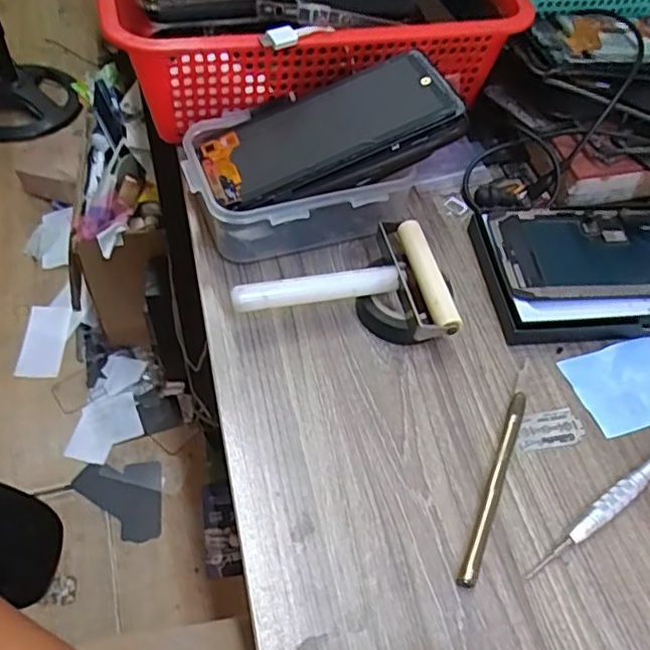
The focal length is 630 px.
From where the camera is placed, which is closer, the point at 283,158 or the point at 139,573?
the point at 283,158

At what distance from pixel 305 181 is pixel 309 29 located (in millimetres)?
103

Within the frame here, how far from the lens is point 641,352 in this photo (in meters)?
0.382

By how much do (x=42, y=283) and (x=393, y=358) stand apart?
108.8 centimetres

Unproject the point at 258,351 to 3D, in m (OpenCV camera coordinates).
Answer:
(-0.039, 0.016, 0.366)

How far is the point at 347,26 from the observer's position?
1.329 feet

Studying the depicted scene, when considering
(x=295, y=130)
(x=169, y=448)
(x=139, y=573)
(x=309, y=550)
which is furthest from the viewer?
(x=169, y=448)

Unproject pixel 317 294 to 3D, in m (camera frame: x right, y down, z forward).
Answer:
(-0.004, -0.018, 0.360)

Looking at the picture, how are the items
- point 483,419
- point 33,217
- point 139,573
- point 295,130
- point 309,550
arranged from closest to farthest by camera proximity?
point 309,550, point 483,419, point 295,130, point 139,573, point 33,217

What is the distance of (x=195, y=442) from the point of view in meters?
1.122

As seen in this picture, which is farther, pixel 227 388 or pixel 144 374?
pixel 144 374

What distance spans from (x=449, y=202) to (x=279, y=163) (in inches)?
5.50

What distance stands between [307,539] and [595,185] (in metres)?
0.317

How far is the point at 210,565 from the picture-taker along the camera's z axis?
0.997m

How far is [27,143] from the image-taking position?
1.529 m

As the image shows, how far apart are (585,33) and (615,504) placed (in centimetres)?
33.5

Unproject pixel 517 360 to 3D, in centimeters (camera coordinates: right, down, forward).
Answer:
(11.5, 2.1, 37.6)

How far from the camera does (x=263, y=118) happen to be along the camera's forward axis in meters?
0.406

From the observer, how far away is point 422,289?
1.222 ft

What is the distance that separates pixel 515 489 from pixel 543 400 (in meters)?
0.059

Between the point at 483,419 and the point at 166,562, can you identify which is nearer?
the point at 483,419

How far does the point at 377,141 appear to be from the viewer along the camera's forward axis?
37.1cm

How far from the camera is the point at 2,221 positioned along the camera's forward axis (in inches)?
55.36
